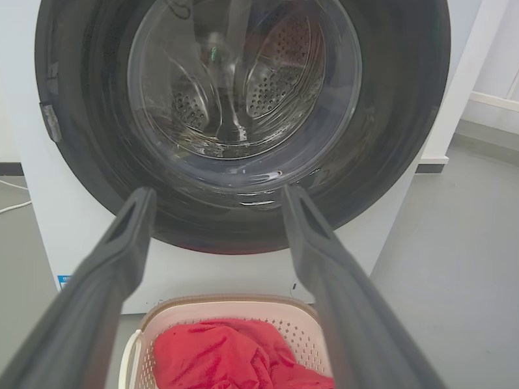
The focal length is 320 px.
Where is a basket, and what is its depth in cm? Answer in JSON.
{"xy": [277, 309], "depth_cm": 54.5}
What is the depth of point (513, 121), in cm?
160.9
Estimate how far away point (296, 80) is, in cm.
46.1
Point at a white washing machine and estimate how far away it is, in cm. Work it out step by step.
Position in the image: (223, 73)
Opposite edges: (12, 130), (428, 130)
Size in the image = 428 − 12 = 416 px
Actual size ≈ 54.1 cm
Depth = focal length × actual size / size in the image = 320 × 54.1 / 416 = 41.6 cm
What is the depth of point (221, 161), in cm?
51.2
